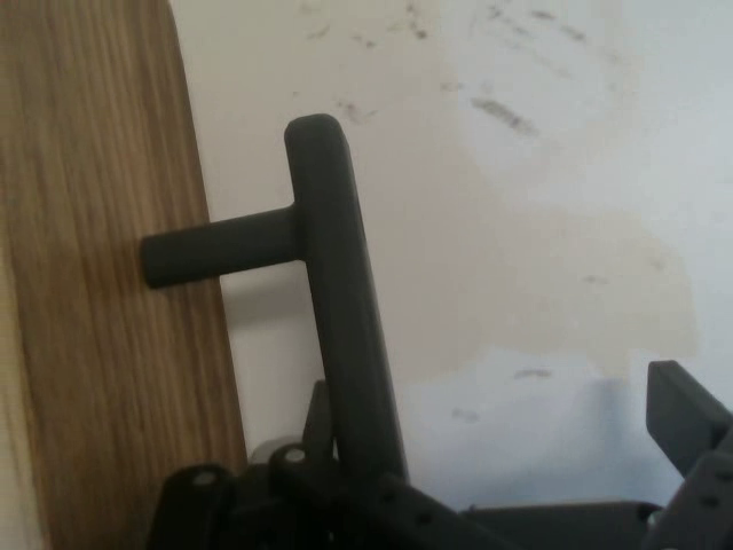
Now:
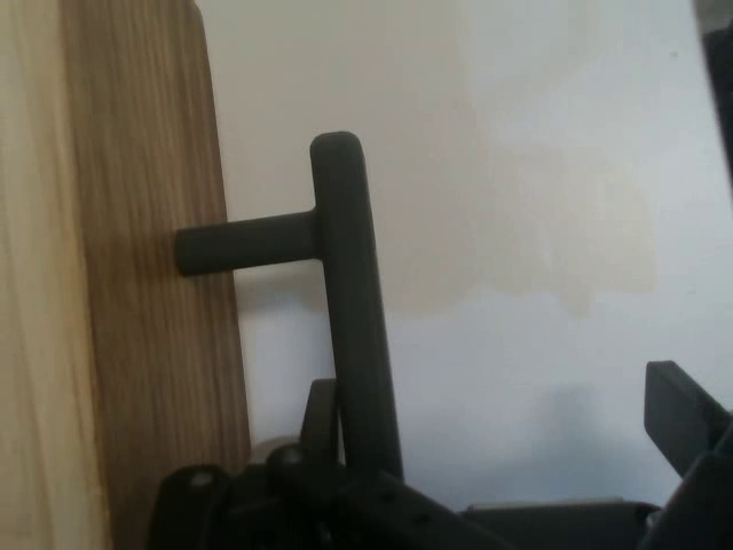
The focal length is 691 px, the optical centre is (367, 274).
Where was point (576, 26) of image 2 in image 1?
out of view
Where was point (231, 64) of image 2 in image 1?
out of view
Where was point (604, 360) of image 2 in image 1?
out of view
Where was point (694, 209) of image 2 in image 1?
out of view
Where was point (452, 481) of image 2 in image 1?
out of view
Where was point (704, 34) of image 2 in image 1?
out of view
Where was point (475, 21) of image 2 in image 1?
out of view
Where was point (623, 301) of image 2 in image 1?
out of view
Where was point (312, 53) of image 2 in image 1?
out of view
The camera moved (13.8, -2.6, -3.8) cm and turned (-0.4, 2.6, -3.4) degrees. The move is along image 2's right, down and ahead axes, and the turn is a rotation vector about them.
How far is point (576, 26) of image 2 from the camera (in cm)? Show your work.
Same point in image 1: out of view, so can't triangulate
Depth by eye ≈ 25.8 cm
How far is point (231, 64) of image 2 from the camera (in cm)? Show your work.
Same point in image 1: out of view, so can't triangulate
Depth by eye ≈ 27.1 cm
